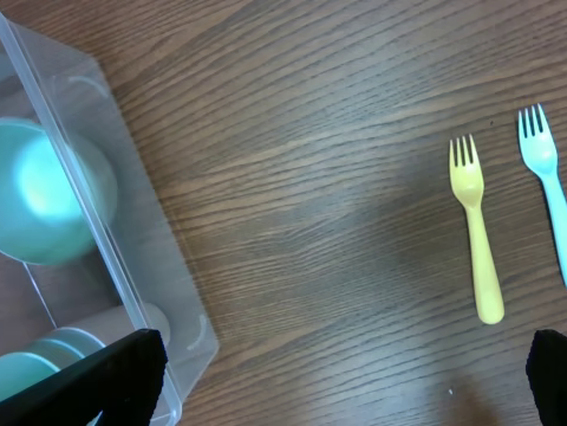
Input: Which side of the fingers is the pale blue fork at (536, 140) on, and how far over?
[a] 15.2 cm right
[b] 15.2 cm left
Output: a
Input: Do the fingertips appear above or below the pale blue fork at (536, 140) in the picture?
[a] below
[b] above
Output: a
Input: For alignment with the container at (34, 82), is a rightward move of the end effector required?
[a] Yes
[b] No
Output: b
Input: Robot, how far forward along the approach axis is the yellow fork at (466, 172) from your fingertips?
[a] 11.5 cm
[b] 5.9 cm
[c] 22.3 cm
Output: c
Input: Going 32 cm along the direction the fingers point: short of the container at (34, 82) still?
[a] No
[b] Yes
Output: a
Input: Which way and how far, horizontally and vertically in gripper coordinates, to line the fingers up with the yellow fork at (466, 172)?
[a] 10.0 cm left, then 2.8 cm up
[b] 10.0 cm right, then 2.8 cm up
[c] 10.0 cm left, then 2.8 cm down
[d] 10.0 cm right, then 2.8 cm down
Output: d
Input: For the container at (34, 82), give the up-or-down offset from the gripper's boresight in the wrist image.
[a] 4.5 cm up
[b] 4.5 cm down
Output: a
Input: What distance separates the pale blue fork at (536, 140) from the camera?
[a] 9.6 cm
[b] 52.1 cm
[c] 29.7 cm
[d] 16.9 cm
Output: c
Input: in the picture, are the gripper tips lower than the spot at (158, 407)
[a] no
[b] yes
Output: a
